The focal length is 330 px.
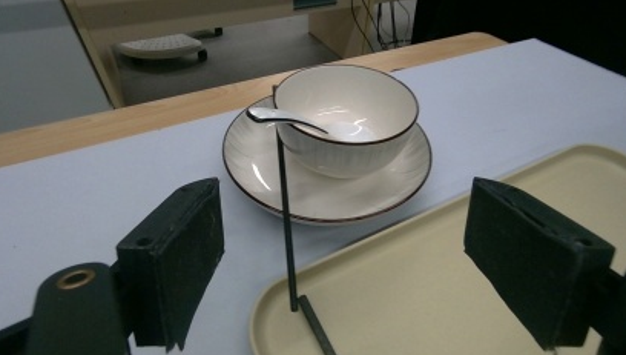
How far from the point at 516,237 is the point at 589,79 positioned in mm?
527

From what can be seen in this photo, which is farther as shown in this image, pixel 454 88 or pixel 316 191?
pixel 454 88

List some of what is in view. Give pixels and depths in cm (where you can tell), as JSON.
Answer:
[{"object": "leaning chopstick", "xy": [286, 217], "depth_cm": 22.6}, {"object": "bowl", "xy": [345, 139]}]

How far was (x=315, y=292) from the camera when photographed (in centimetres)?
22.3

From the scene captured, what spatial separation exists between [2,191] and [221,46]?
1.748 m

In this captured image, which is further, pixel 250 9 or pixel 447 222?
pixel 250 9

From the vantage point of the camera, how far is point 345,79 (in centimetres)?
30.7

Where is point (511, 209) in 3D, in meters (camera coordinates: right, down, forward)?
(0.047, 0.008, 0.078)

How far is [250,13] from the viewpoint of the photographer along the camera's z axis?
131.4 cm

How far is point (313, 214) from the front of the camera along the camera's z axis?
0.260 meters

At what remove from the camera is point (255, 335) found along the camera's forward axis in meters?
0.193

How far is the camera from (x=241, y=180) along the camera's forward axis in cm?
27.3

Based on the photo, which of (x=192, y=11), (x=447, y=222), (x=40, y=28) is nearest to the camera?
(x=447, y=222)

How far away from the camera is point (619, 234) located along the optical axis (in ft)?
0.872

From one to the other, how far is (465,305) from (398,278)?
46mm

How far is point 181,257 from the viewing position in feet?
0.237

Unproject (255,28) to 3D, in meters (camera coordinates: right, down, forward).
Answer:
(-0.353, -0.914, 2.038)

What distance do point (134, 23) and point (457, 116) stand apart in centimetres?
119.3
